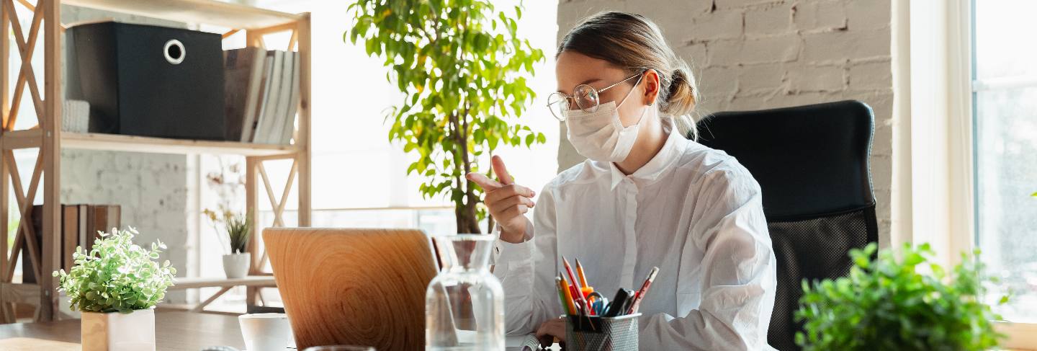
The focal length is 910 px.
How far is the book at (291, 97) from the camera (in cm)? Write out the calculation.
Opposite edges: (293, 51), (288, 144)
Real size across the view ≈ 28.2 cm
Apparent size = √((293 - 288)² + (144 - 51)²) = 93 px
Distance from the camera = focal length × real size / apparent size = 910 × 28.2 / 93 = 275.9 cm
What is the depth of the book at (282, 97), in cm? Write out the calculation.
Opposite edges: (287, 51), (277, 144)
Real size across the view ≈ 28.2 cm
Apparent size = √((287 - 277)² + (144 - 51)²) = 94 px
Distance from the camera = focal length × real size / apparent size = 910 × 28.2 / 94 = 273.0 cm
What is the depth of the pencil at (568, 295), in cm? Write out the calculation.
Opposite edges: (561, 275), (572, 315)
Real size across the view ≈ 4.1 cm
Apparent size = √((572 - 561)² + (315 - 275)²) = 41 px
Distance from the camera = focal length × real size / apparent size = 910 × 4.1 / 41 = 91.0 cm
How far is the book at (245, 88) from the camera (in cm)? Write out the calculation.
Opposite edges: (247, 47), (241, 141)
Real size across the view ≈ 28.0 cm
Apparent size = √((247 - 241)² + (141 - 47)²) = 94 px
Distance from the camera = focal length × real size / apparent size = 910 × 28.0 / 94 = 271.1 cm
